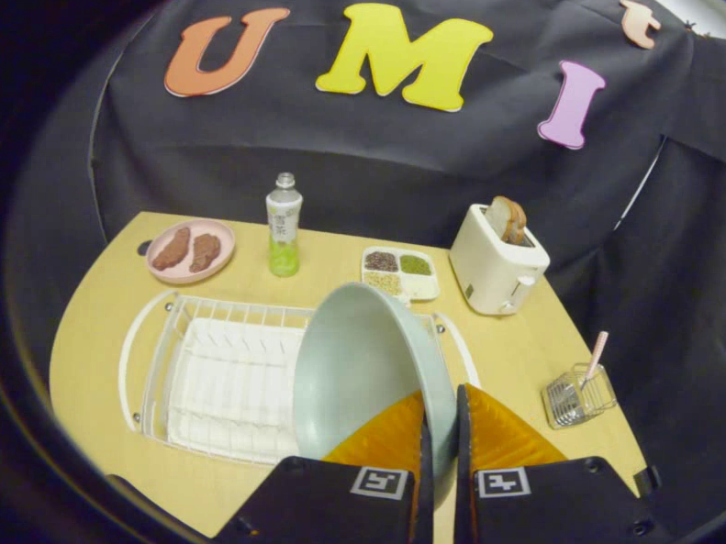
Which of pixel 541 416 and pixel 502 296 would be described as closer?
pixel 541 416

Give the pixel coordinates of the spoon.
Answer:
[596, 355]

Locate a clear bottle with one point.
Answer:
(282, 224)

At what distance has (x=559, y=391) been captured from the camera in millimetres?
364

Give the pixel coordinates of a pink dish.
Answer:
(191, 250)

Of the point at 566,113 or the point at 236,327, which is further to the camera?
the point at 566,113

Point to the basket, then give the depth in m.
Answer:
(578, 396), 0.314 m

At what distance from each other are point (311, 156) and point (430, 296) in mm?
485

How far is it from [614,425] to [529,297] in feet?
1.38

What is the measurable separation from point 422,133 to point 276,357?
2.078 ft

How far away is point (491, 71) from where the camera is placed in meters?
0.51

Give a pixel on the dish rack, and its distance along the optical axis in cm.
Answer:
[212,377], 37.3 cm

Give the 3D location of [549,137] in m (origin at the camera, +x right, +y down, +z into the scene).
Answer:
(0.471, -0.433, 0.602)

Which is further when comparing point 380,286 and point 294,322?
point 380,286

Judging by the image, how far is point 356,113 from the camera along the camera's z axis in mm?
612

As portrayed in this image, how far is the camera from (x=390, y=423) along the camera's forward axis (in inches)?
4.14

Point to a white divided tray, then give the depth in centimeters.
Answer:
[401, 272], 64.0 centimeters

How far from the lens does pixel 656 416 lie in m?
0.40

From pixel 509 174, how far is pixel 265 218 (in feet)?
2.27

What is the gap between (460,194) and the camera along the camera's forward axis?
74.1 cm

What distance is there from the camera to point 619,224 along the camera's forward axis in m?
0.73

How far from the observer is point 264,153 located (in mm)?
673

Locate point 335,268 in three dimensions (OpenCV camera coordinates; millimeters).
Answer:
(-61, -9, 648)
